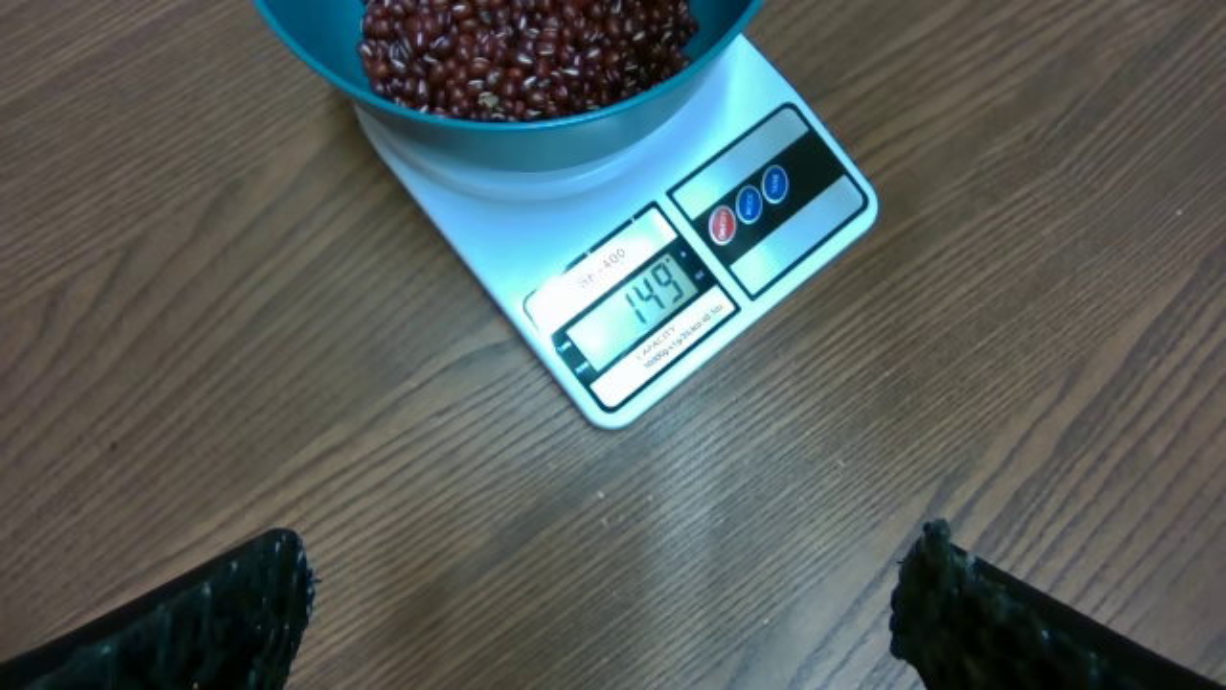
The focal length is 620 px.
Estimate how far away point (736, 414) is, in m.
0.254
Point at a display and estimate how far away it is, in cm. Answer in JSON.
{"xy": [636, 307], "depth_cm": 24.4}
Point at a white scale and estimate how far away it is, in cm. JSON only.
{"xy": [636, 252], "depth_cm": 24.7}
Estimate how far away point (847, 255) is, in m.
0.269
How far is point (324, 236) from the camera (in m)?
0.266
